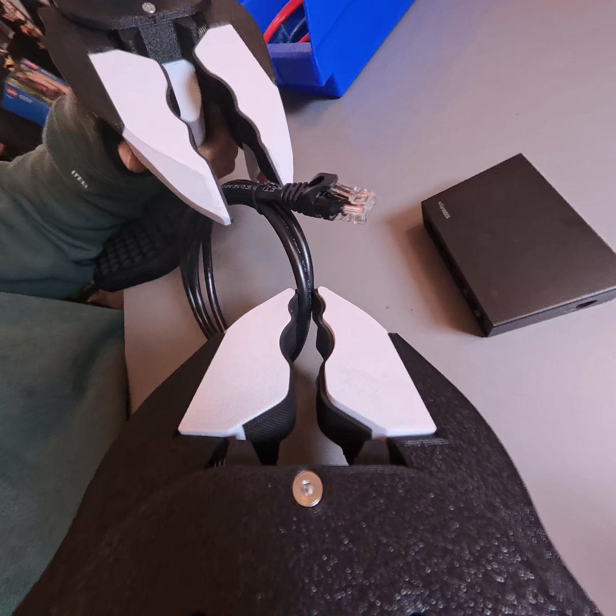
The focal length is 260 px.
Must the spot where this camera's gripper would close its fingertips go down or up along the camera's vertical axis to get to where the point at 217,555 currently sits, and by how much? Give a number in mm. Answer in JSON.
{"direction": "down", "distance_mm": 48}

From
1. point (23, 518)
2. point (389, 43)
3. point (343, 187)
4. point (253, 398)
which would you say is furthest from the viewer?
point (389, 43)

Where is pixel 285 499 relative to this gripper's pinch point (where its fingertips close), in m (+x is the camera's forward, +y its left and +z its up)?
(-0.096, 0.004, -0.044)

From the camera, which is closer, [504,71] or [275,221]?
[275,221]

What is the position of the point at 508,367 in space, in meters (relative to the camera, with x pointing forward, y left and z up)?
(0.129, -0.100, -0.030)

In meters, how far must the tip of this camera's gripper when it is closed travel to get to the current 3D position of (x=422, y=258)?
0.081

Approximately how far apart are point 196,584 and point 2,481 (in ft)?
0.769

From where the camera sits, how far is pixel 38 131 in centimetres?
79.6

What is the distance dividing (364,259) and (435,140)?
103mm

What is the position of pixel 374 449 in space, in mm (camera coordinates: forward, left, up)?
(59, -15, -32)

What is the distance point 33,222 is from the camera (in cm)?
28.7

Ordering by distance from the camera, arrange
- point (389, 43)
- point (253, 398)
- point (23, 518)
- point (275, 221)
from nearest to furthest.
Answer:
point (253, 398) → point (275, 221) → point (23, 518) → point (389, 43)

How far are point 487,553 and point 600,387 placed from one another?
12.1cm

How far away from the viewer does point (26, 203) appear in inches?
10.88

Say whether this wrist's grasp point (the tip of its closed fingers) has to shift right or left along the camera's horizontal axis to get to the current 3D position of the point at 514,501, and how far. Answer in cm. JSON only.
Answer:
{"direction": "right", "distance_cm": 4.1}

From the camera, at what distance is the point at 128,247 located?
0.311 meters

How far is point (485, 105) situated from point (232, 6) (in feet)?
0.558

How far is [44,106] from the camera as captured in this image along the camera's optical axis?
771mm

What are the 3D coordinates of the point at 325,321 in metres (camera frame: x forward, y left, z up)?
(0.101, -0.007, -0.005)

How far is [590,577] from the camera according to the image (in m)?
0.098

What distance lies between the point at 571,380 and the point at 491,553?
0.118m

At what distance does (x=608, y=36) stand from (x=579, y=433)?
0.236 m

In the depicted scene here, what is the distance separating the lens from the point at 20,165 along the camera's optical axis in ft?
0.898

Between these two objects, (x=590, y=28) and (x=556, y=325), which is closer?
(x=556, y=325)

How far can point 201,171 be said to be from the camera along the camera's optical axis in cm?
11.2

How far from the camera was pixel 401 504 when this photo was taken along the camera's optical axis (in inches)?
1.87

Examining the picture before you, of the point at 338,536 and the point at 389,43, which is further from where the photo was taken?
the point at 389,43
